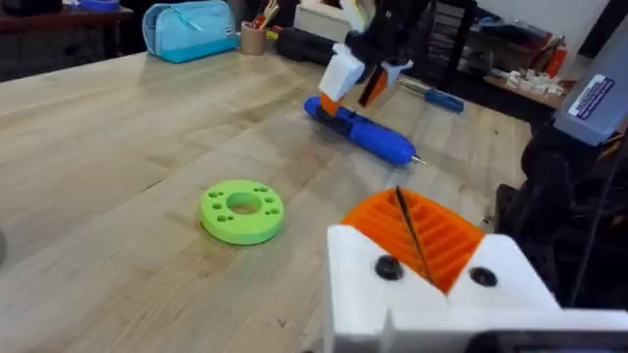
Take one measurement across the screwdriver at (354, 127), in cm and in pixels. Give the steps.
Real span ≈ 21.2 cm
Opposite edges: (305, 103), (424, 162)
Span in pixels = √((424 − 305)² + (162 − 103)²) = 133 px
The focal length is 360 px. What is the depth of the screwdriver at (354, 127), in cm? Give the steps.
Distance = focal length × real span / span in pixels = 360 × 21.2 / 133 = 57.4 cm
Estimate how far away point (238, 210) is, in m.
0.382
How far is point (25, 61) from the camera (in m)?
1.928
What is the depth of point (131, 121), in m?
0.480
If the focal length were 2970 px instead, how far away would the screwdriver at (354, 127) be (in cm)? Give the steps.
Distance = focal length × real span / span in pixels = 2970 × 21.2 / 133 = 473.4 cm
